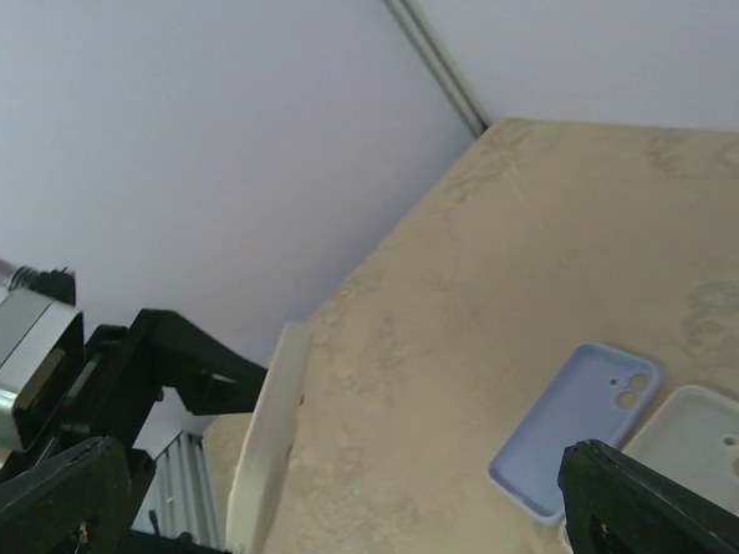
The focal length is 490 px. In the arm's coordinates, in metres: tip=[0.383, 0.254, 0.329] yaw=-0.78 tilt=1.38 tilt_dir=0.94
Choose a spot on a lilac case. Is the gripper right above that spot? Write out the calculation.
Lilac case: pixel (577, 407)
Where the gripper would land: below the picture
Offset right in the picture ≈ 0.002 m
Offset up in the picture ≈ 0.200 m
Picture right, in the arm's axes = (cos(yaw), sin(yaw)) = (cos(-0.78), sin(-0.78)) = (0.711, -0.703)
Picture up, in the arm's axes = (-sin(yaw), cos(yaw)) = (0.703, 0.711)
Move = offset right · picture right + offset up · picture up = 0.002 · (0.711, -0.703) + 0.200 · (0.703, 0.711) = (0.142, 0.141) m
Target = tip + move = (0.383, 0.254) + (0.142, 0.141) = (0.525, 0.395) m
Distance to move = √(0.142² + 0.141²) = 0.200 m
Lined up (within 0.02 m)? 0.200 ≥ 0.02, so no
